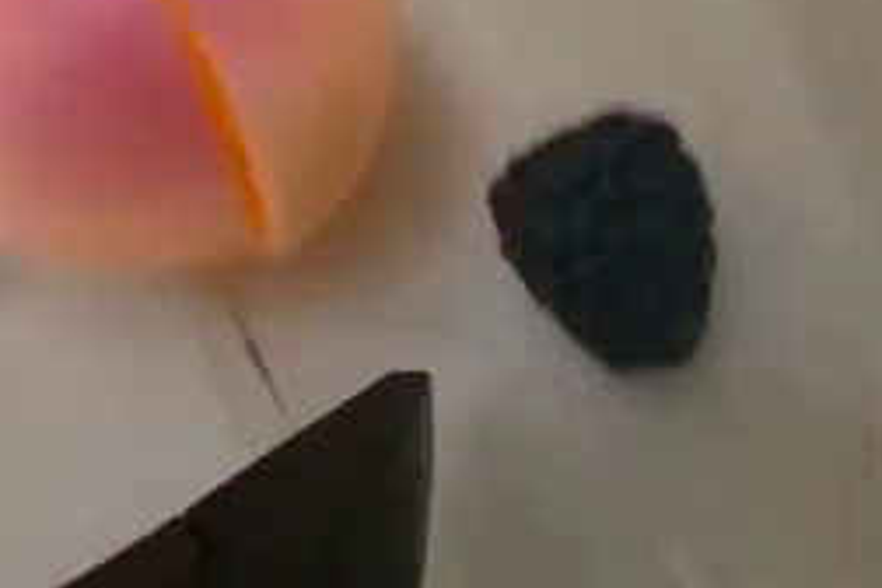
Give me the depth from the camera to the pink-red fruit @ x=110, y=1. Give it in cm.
~10.0 cm
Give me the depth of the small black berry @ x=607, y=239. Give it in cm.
~11.6 cm
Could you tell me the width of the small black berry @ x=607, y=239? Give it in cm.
~2.1 cm
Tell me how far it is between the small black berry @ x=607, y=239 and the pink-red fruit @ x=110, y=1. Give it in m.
~0.052 m
